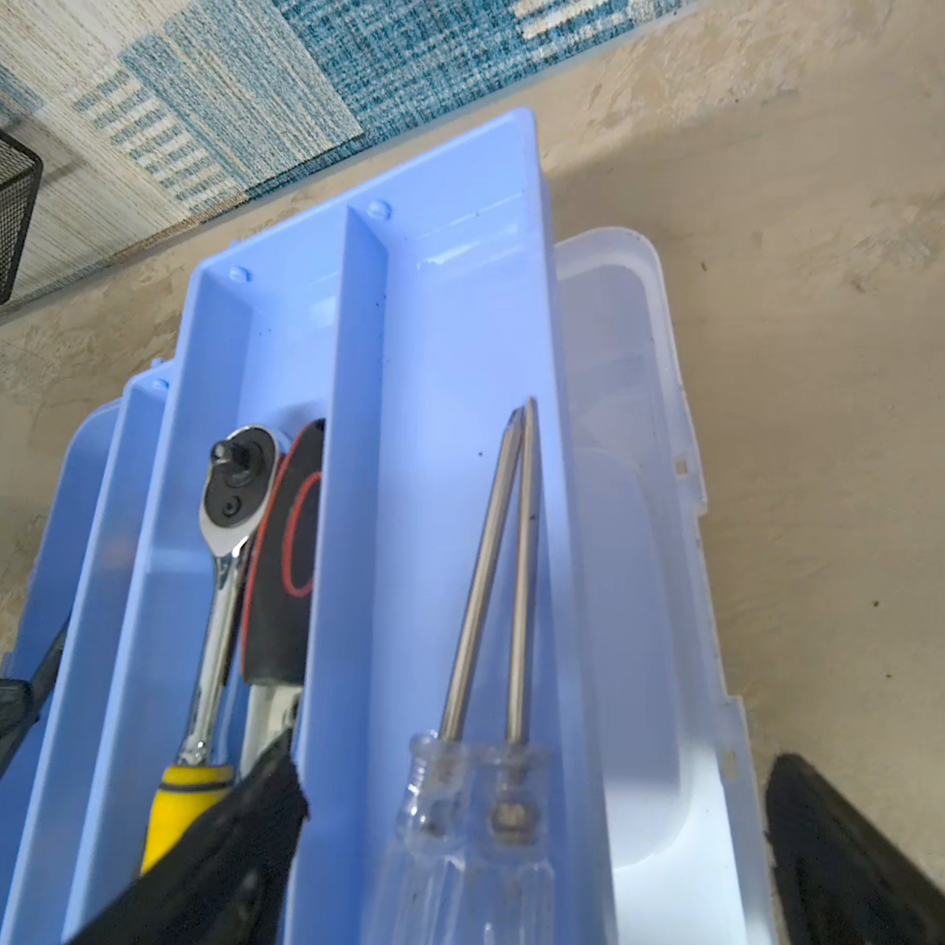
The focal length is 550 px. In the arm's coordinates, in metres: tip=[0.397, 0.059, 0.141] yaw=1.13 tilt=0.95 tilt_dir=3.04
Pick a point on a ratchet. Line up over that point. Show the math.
Ratchet: at (225, 541)
Going straight down, the gripper lands at: (549, 790)
Gap right in the picture: about -0.088 m
Gap up in the picture: about 0.053 m
Picture right, in the arm's axes = (cos(yaw), sin(yaw)) = (cos(1.13), sin(1.13)) = (0.427, 0.904)
Picture up, in the arm's axes = (-sin(yaw), cos(yaw)) = (-0.904, 0.427)
Move = gap right * picture right + gap up * picture up = -0.088 * (0.427, 0.904) + 0.053 * (-0.904, 0.427) = (-0.085, -0.057) m
Target = tip + move = (0.397, 0.059) + (-0.085, -0.057) = (0.312, 0.002) m
Length of the move = sqrt((-0.085)^2 + (-0.057)^2) = 0.102 m
Already lined up (within 0.02 m)? 0.102 >= 0.02, so no
